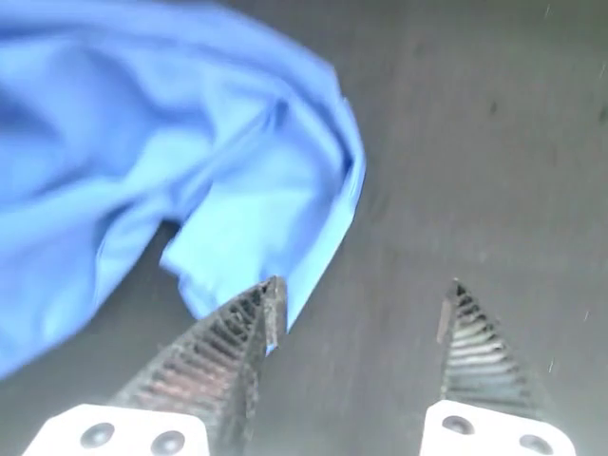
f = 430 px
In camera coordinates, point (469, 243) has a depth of 294 millimetres.
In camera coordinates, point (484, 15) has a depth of 282 millimetres.
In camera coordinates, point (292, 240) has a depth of 281 millimetres.
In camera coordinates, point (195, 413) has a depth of 82 millimetres.
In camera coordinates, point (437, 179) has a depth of 289 millimetres.
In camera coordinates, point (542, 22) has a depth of 285 millimetres.
